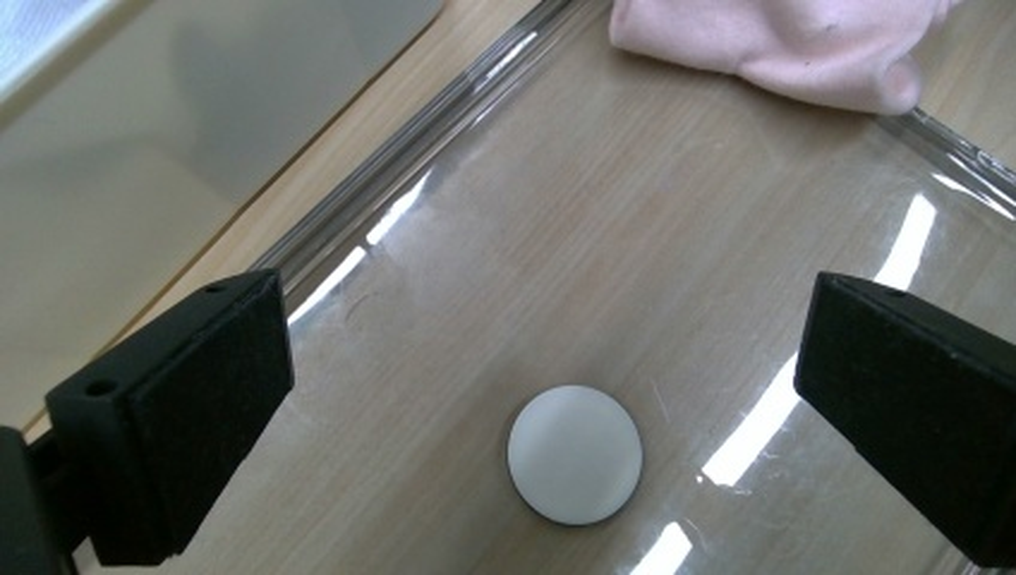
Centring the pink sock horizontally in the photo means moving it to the left.
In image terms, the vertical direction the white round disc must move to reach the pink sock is up.
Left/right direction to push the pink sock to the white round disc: left.
